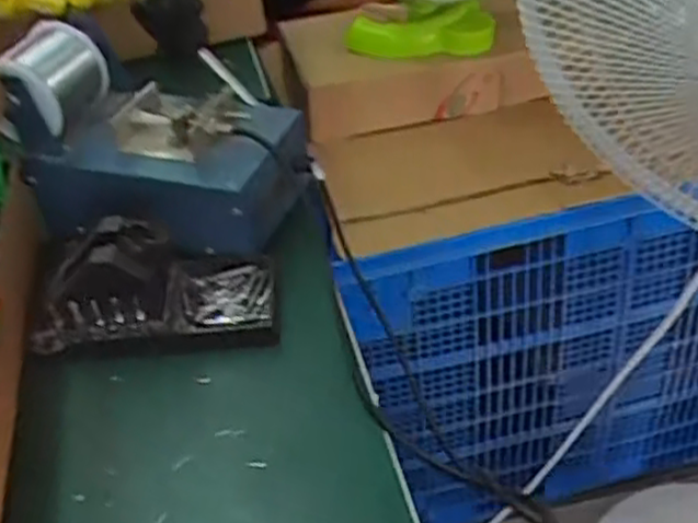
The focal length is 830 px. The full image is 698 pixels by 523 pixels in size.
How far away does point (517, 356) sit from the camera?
1025 millimetres

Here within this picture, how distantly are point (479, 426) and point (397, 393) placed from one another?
14.4 centimetres

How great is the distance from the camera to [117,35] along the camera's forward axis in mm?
657

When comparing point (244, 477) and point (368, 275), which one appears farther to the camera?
point (368, 275)

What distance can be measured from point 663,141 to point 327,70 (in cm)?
51.3

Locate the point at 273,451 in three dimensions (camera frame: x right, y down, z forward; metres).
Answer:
(-0.043, 0.108, 0.470)

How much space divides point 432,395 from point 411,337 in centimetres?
11.3

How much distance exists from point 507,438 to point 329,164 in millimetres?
443

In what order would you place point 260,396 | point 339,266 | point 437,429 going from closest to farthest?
point 260,396 < point 339,266 < point 437,429

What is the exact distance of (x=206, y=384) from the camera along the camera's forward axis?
50.8 centimetres

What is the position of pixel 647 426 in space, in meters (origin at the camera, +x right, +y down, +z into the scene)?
(0.438, 0.242, 1.213)

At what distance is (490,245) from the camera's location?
90.2 cm

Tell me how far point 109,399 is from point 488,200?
1.876 feet

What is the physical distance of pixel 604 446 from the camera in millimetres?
1219

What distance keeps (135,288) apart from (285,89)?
702 millimetres

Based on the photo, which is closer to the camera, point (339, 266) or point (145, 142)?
point (145, 142)

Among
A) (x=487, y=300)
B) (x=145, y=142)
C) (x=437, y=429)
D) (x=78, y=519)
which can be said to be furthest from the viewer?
(x=437, y=429)

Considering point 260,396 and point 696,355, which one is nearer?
point 260,396

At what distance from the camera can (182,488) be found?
449 millimetres

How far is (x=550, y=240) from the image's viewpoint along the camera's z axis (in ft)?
3.028

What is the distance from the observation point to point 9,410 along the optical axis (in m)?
0.464

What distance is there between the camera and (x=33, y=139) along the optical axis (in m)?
0.589

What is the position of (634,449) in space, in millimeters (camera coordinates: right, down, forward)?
(429, 282, 1237)
